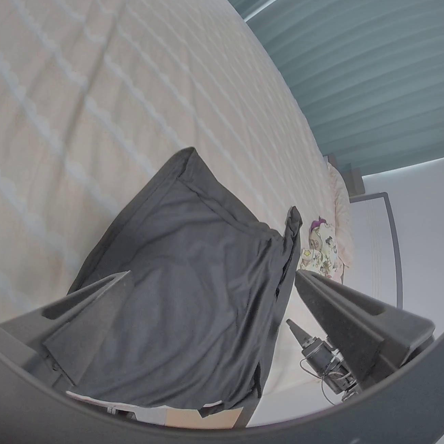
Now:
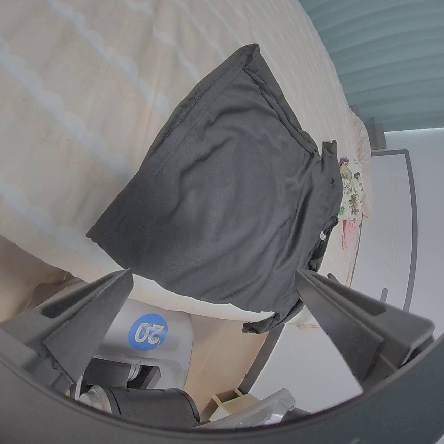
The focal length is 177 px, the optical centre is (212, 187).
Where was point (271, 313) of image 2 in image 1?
[217, 403]
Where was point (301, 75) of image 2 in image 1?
[262, 152]
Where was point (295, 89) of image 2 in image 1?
[252, 173]
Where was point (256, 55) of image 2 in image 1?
[191, 162]
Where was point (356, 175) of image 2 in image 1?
[328, 240]
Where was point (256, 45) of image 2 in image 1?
[194, 148]
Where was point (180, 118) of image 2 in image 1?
[92, 266]
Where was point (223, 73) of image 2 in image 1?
[148, 196]
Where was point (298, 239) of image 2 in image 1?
[249, 334]
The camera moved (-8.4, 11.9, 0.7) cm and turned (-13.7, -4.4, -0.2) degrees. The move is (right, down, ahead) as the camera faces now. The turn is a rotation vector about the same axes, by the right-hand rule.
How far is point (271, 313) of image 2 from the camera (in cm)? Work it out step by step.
Match in image 1: (217, 403)
Lens distortion: too large to triangulate
Depth by eye ≈ 30.5 cm
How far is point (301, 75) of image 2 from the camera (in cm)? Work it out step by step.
Match in image 1: (262, 152)
Lens distortion: too large to triangulate
Depth by eye ≈ 43.9 cm
